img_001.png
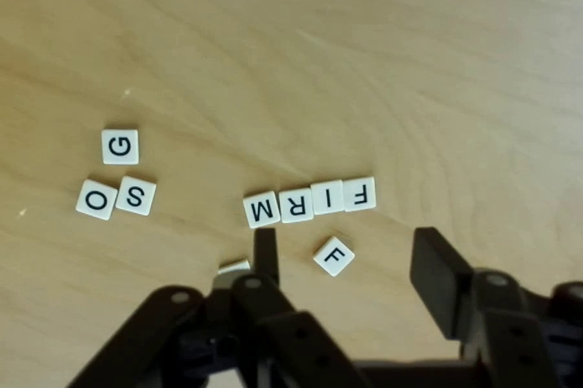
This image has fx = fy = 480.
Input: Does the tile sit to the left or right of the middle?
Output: left
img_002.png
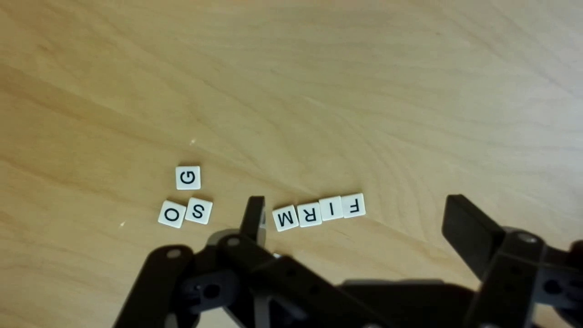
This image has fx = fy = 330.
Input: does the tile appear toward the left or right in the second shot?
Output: left
